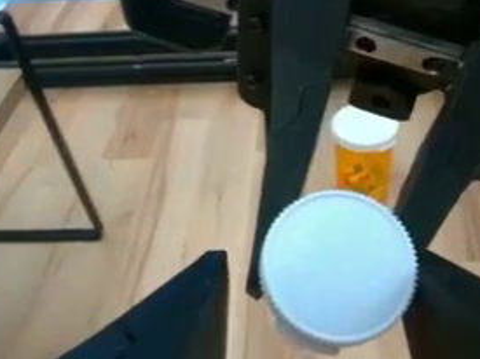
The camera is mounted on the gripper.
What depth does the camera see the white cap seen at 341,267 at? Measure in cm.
9.3

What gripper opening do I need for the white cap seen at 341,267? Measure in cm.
2.6

